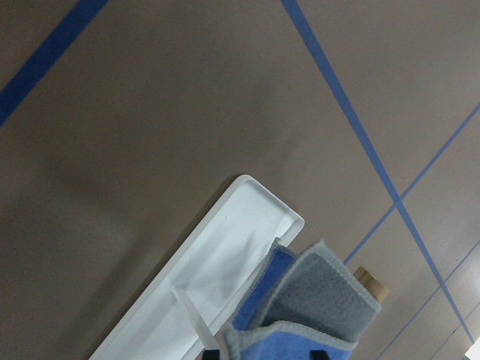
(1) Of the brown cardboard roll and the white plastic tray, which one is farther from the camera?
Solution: white plastic tray
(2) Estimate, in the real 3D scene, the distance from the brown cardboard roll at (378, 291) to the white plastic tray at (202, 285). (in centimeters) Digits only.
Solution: 17.0
